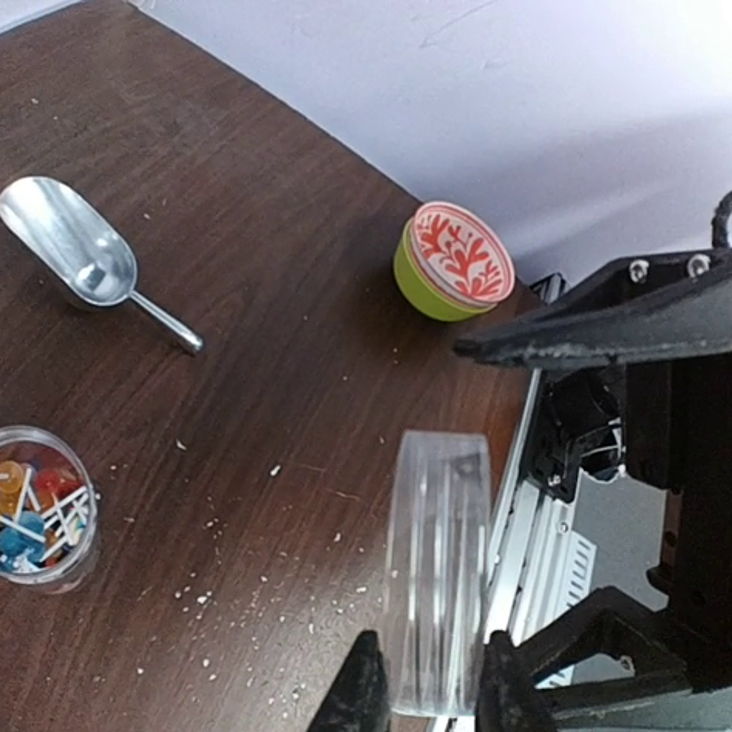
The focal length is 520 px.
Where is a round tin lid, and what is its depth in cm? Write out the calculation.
Position in the image: (462, 252)
Edge pixels: (416, 211), (504, 298)
Apparent size = √((504 - 416)² + (298 - 211)²) = 124 px
Actual size ≈ 11.5 cm
Distance = focal length × actual size / apparent size = 520 × 11.5 / 124 = 48.2 cm
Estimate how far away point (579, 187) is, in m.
0.575
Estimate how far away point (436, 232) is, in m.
0.497
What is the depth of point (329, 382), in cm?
40.6
